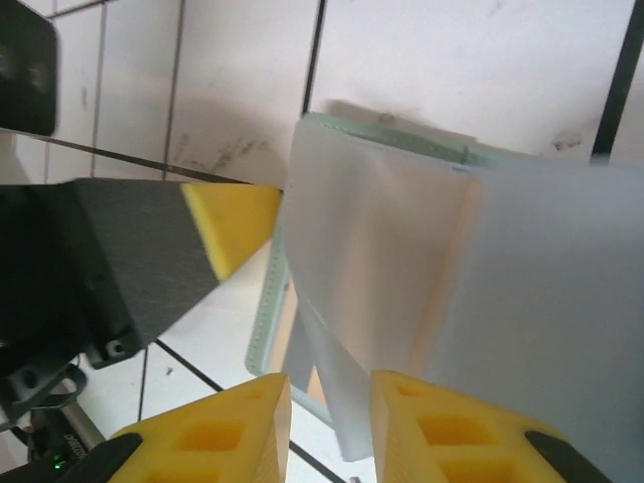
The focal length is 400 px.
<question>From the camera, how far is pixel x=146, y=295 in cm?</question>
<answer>Approx. 13.1 cm</answer>
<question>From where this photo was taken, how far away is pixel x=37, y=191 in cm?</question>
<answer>Approx. 12.9 cm</answer>
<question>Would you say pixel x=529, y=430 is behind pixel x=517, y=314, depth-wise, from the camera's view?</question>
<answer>No</answer>
